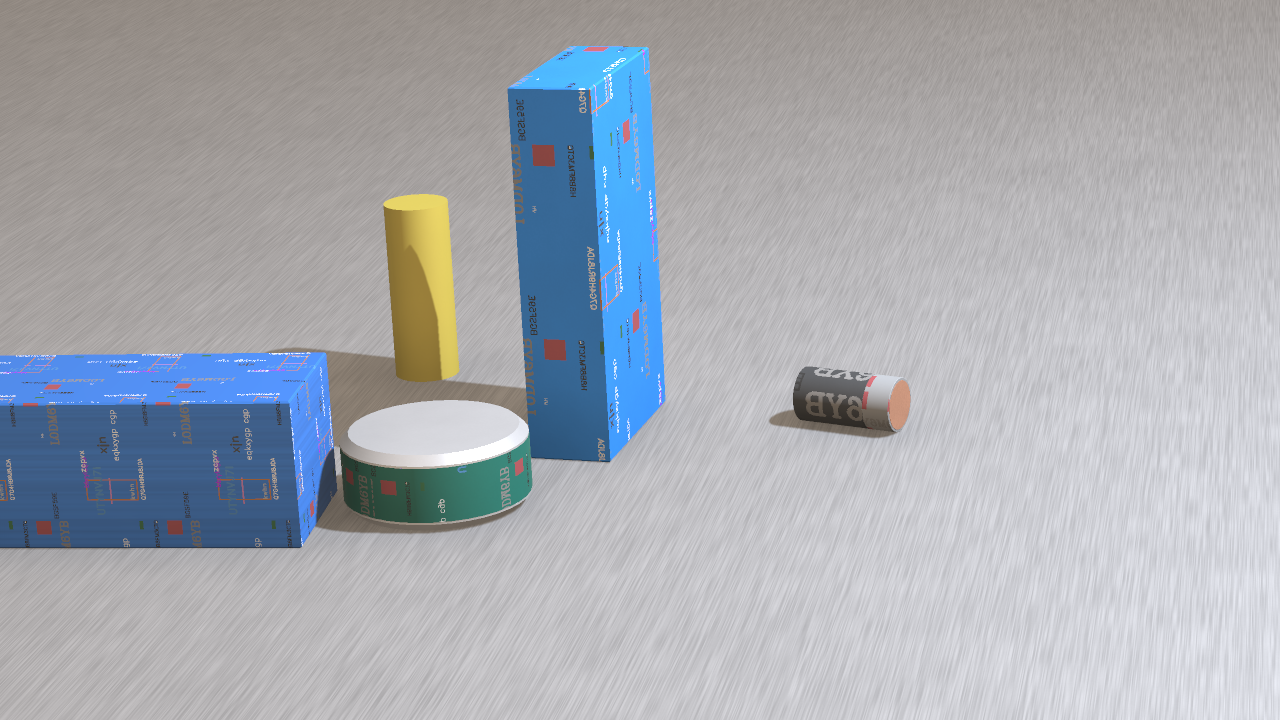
I want to know how far the cylinder near (421, 287) is from the camera. No need to be exact. Tell me briefly. Roughly 1.5 m.
Is the can near (436, 464) more distant from the camera than 0.6 m? yes
From the camera's point of view, is the box near (587, 250) more than 0.6 m away? yes
How far away does the battery near (852, 399) sit from the point where this was shot? No need to be exact. Answer in a sentence. The depth is 1.4 m.
Is the spot at (26, 233) at less than 3 m from the camera? yes
What's the depth of the spot at (187, 7) in this frame? No need to be exact. Answer in a sentence. It's 2.6 m away.
Distance of the can near (436, 464) relative to the cylinder near (421, 287)? No need to be exact. Answer in a sentence. It's about 0.2 m.
